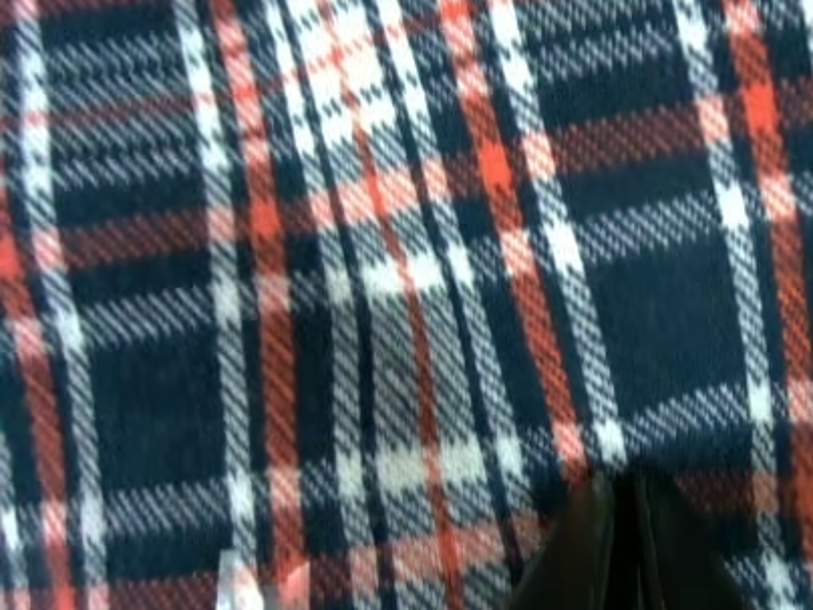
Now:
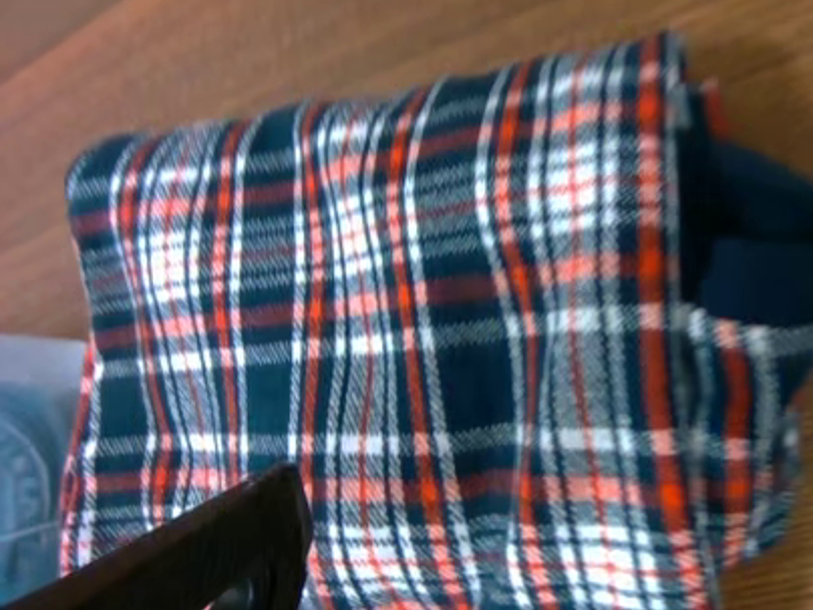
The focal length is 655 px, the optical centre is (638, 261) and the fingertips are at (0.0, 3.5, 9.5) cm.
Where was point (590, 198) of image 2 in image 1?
out of view
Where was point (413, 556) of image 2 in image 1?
out of view
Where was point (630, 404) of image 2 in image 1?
out of view
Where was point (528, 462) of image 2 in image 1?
out of view
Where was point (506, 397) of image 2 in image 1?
[725, 338]
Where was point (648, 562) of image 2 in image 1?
out of view
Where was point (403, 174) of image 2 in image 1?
out of view
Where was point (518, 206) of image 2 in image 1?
out of view
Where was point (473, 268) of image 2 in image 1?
[656, 95]
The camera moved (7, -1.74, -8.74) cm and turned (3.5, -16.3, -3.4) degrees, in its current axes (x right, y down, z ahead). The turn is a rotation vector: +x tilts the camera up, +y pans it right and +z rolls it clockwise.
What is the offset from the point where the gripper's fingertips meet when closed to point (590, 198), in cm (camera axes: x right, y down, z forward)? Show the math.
Same point in image 1: out of view, so can't triangulate
Depth by eye ≈ 15.5 cm
Right of the camera = (x - centre x) × depth / focal length = (590 - 638) × 15.5 / 655 = -1.1 cm
Down from the camera = (y - centre y) × depth / focal length = (198 - 261) × 15.5 / 655 = -1.5 cm
Offset = (right, down, depth) - fingertips = (-1.1, -1.5, 15.5) - (0.0, 3.5, 9.5) = (-1.1, -5.0, 6.0) cm
If I closed now, would that point be between the fingertips? no
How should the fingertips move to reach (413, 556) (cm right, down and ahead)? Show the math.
Same point in image 1: out of view, so can't triangulate
Depth by eye ≈ 16.9 cm
Right of the camera = (x - centre x) × depth / focal length = (413 - 638) × 16.9 / 655 = -5.8 cm
Down from the camera = (y - centre y) × depth / focal length = (556 - 261) × 16.9 / 655 = 7.6 cm
Offset = (right, down, depth) - fingertips = (-5.8, 7.6, 16.9) - (0.0, 3.5, 9.5) = (-5.8, 4.1, 7.4) cm
If I closed now, would that point be between the fingertips? no
